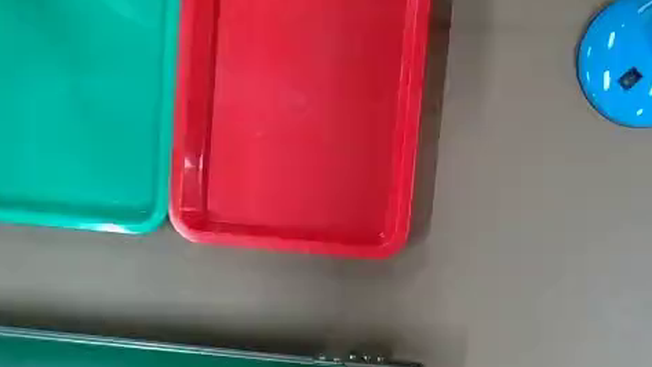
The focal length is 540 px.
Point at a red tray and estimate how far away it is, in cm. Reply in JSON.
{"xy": [303, 26], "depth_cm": 58.6}
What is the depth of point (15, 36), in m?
0.60
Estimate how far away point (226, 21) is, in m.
0.59
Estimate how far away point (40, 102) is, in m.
0.61
